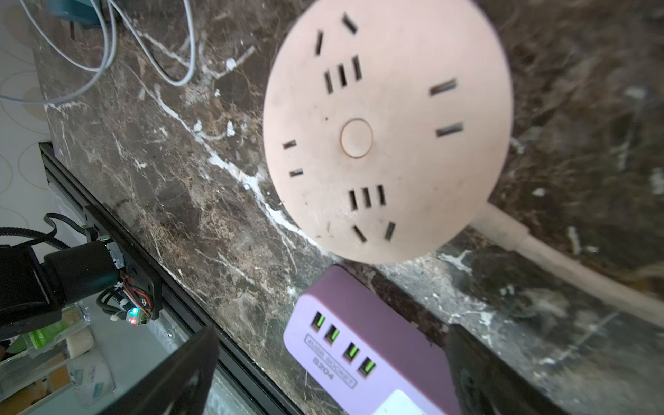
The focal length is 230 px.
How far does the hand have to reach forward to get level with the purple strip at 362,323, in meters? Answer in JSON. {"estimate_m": 0.018}
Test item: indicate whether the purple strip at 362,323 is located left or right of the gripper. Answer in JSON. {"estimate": "right"}
